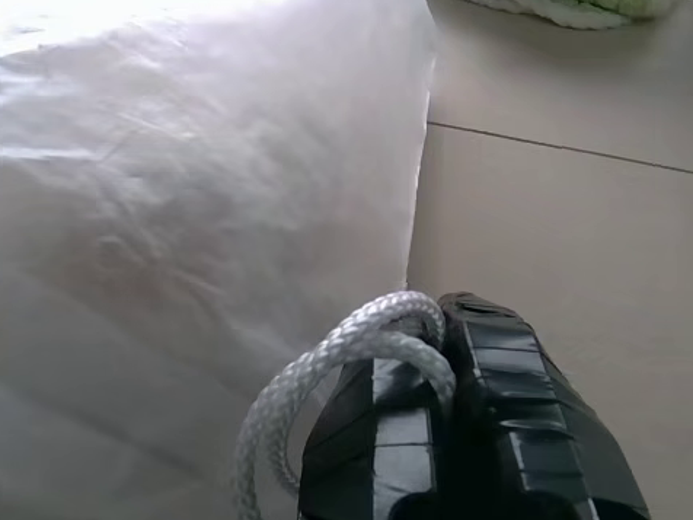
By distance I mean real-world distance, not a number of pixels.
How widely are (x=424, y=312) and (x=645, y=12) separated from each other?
11.63 inches

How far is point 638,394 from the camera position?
14.5cm

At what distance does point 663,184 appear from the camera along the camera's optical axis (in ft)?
0.68

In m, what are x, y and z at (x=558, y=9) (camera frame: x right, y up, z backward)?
(0.111, 0.131, -0.294)

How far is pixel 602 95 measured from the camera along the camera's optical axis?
250 mm

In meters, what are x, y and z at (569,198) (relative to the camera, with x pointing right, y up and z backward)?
(0.079, 0.021, -0.199)

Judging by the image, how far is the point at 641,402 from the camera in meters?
0.14

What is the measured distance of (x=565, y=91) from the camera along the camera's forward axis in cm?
25.2

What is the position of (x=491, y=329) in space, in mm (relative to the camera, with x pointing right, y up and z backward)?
(19, -9, -74)

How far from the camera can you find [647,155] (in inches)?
8.60

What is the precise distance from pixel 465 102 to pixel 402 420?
0.20 m

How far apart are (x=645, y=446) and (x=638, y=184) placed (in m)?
0.11

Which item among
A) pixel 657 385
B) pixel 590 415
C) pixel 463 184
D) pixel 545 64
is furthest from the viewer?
pixel 545 64

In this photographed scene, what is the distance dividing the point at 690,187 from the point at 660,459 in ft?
0.38

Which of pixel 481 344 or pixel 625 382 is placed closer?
pixel 481 344

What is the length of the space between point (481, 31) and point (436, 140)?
0.11 m

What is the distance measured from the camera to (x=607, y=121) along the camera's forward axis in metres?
0.23

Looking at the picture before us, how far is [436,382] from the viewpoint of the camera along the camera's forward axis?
0.222ft

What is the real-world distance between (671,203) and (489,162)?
2.59 inches

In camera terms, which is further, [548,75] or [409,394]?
[548,75]

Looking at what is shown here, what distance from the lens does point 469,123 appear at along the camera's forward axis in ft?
0.76

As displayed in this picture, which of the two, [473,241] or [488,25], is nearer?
[473,241]

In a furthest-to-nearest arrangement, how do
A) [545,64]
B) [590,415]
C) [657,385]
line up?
[545,64] > [657,385] > [590,415]
